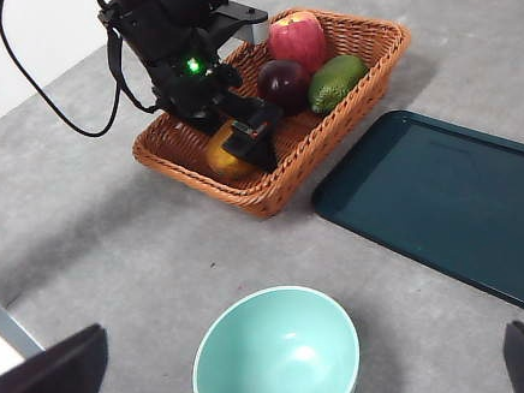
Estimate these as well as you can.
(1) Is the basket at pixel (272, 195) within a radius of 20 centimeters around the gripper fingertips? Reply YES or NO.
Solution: NO
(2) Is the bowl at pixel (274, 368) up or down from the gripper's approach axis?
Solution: To aim directly at the bowl at pixel (274, 368), the end effector must shift, in its own frame, down.
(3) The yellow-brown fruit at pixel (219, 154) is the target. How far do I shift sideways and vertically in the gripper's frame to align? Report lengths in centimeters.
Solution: Shift 8.6 centimeters left and 7.2 centimeters down.
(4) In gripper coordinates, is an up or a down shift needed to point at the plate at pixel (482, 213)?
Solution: For pointing at the plate at pixel (482, 213), the required vertical shift in gripper coordinates is down.
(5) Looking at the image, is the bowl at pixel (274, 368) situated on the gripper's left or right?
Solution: From what I can see, left.
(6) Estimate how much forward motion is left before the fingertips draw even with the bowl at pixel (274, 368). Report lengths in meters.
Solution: About 0.245 meters along the axis.
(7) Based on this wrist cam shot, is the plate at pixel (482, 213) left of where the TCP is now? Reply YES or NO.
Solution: NO
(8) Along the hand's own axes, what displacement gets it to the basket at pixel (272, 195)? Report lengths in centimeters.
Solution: You'd move 3.0 centimeters left, 9.5 centimeters down and 36.3 centimeters forward.
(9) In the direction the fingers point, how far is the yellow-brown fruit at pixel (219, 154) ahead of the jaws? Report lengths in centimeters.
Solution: Close to 42.1 centimeters.
